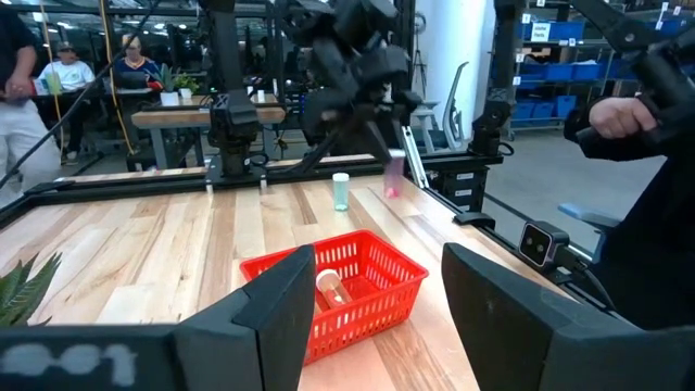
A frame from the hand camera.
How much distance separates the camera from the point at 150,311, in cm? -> About 36.5 centimeters.
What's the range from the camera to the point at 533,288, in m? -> Maybe 0.073 meters.
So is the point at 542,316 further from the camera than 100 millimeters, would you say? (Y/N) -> N
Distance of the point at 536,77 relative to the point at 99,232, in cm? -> Roughly 525.5 centimeters.
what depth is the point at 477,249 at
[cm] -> Close to 48.1 centimeters.
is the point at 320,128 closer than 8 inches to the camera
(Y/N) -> N
